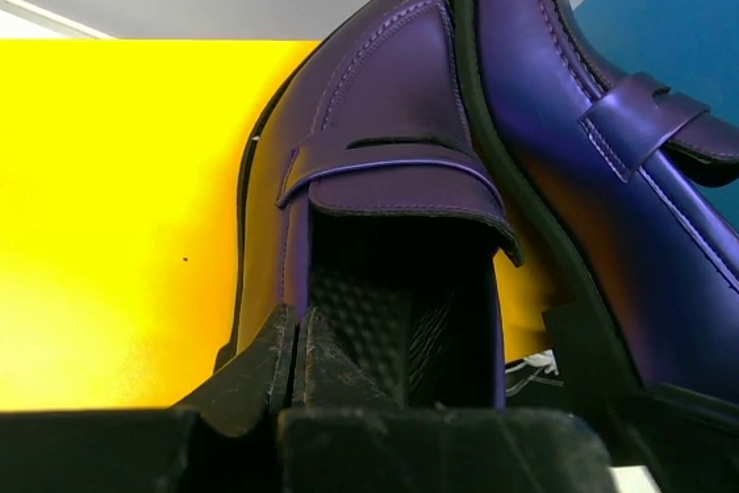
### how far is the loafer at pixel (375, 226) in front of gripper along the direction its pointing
58 millimeters

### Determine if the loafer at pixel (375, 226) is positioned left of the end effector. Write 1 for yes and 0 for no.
0

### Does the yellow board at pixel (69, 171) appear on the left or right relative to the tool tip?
Left

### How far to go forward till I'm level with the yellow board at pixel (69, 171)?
92 millimeters

